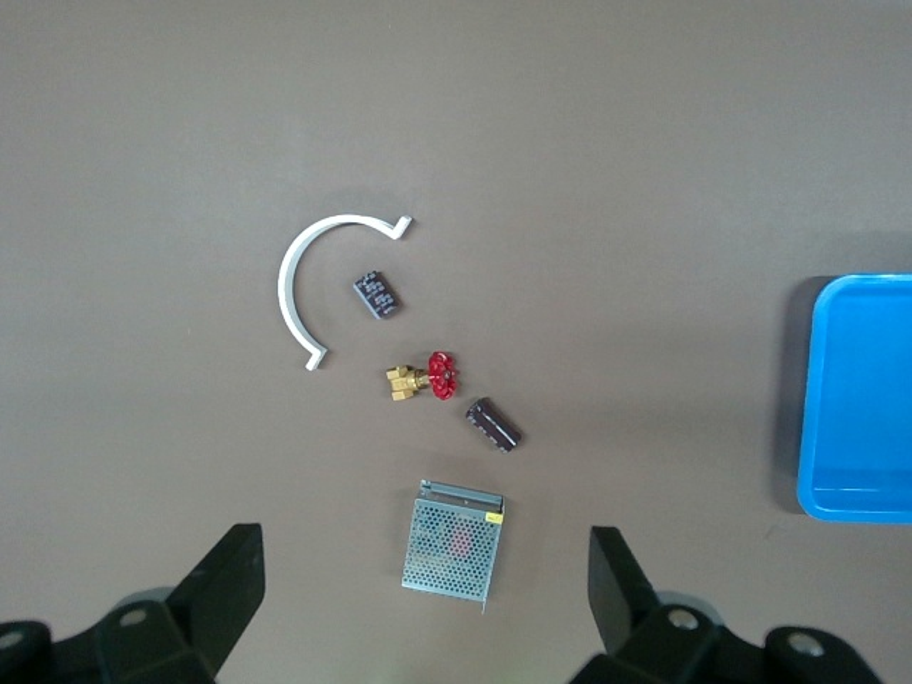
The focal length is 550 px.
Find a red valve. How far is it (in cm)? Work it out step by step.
Location: (442, 366)
Edges: (442, 352), (442, 399)
Size in pixels = 399 − 352 = 47 px
Actual size ≈ 5.0 cm
Depth = focal length × actual size ÷ size in pixels = 550 × 5.0 ÷ 47 = 58.5 cm
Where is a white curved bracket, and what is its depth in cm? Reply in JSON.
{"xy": [394, 231], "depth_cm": 58.0}
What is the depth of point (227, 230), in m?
0.616
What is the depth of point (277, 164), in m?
0.601
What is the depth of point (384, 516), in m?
0.656
